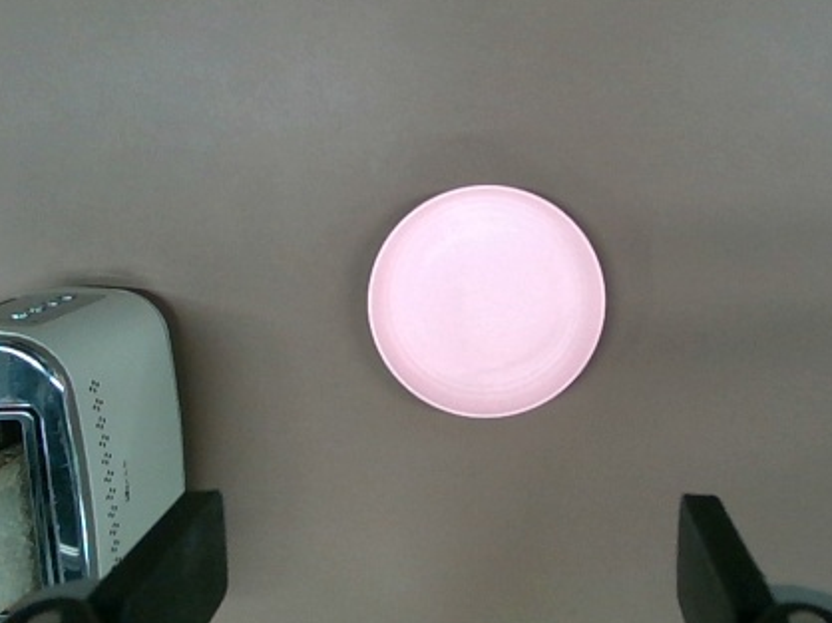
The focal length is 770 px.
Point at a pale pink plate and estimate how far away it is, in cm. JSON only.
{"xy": [484, 303], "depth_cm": 66.5}
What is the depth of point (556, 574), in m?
0.706
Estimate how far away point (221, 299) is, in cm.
66.7
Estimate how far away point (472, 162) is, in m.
0.654
